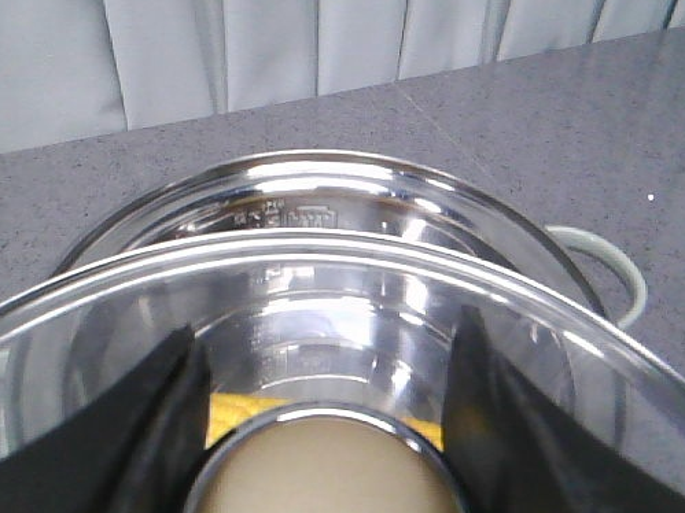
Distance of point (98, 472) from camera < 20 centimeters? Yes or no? Yes
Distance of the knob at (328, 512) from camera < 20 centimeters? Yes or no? Yes
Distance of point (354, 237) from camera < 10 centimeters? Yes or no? No
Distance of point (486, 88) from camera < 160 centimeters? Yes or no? Yes
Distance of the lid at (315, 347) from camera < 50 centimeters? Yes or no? Yes
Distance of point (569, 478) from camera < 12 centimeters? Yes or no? Yes
